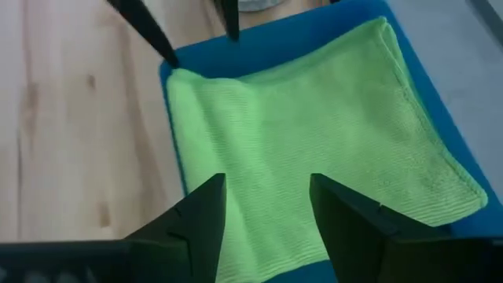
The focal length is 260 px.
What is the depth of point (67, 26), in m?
0.300
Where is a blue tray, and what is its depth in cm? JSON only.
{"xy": [275, 42], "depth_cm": 21.3}
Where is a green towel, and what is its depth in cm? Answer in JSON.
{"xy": [324, 115], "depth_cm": 19.6}
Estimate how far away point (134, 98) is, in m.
0.266
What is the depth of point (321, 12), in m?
0.201
